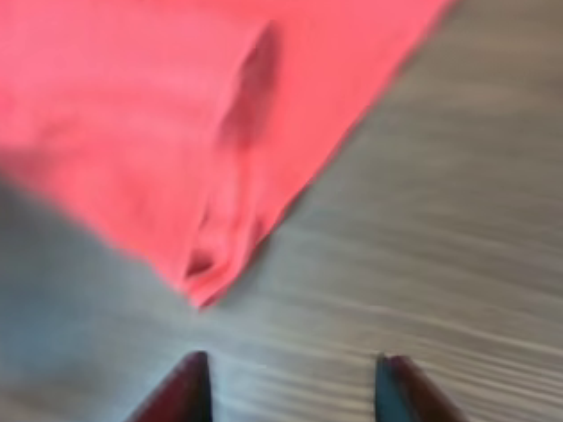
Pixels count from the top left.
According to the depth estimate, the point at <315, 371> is 34 cm from the camera.
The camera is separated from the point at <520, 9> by 29 cm.
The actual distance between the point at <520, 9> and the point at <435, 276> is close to 15 cm.
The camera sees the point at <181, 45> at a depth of 36 cm.
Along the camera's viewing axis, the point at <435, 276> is 32 cm out.
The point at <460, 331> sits 31 cm from the camera.
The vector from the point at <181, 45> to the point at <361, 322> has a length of 20 cm.
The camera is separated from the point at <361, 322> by 33 cm.
